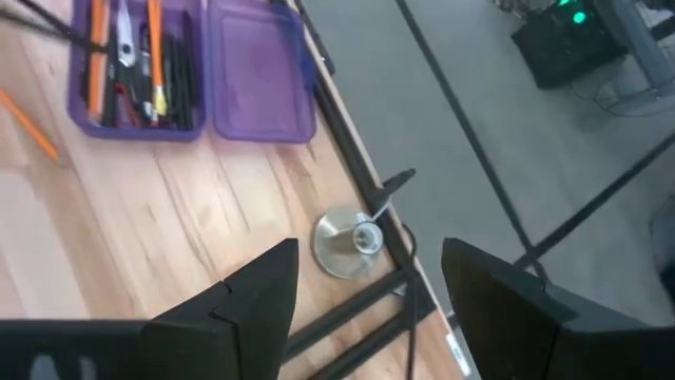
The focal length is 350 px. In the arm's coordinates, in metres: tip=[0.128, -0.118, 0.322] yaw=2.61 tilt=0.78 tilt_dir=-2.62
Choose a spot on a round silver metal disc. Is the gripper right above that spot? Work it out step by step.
Round silver metal disc: pixel (345, 263)
Spot straight below the gripper: (221, 283)
Gap right in the picture: about 0.154 m
Gap up in the picture: about 0.029 m
Picture right, in the arm's axes = (cos(yaw), sin(yaw)) = (cos(2.61), sin(2.61)) = (-0.862, 0.507)
Picture up, in the arm's axes = (-sin(yaw), cos(yaw)) = (-0.507, -0.862)
Move = gap right * picture right + gap up * picture up = 0.154 * (-0.862, 0.507) + 0.029 * (-0.507, -0.862) = (-0.147, 0.053) m
Target = tip + move = (0.128, -0.118) + (-0.147, 0.053) = (-0.019, -0.065) m
Distance to move = sqrt((-0.147)^2 + 0.053^2) = 0.156 m
Lined up (within 0.02 m)? 0.156 >= 0.02, so no
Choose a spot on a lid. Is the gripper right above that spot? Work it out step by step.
Lid: pixel (261, 72)
Spot straight below the gripper: (221, 283)
Gap right in the picture: about 0.023 m
Gap up in the picture: about 0.294 m
Picture right, in the arm's axes = (cos(yaw), sin(yaw)) = (cos(2.61), sin(2.61)) = (-0.862, 0.507)
Picture up, in the arm's axes = (-sin(yaw), cos(yaw)) = (-0.507, -0.862)
Move = gap right * picture right + gap up * picture up = 0.023 * (-0.862, 0.507) + 0.294 * (-0.507, -0.862) = (-0.169, -0.242) m
Target = tip + move = (0.128, -0.118) + (-0.169, -0.242) = (-0.041, -0.360) m
Distance to move = sqrt((-0.169)^2 + (-0.242)^2) = 0.295 m
Lined up (within 0.02 m)? 0.295 >= 0.02, so no
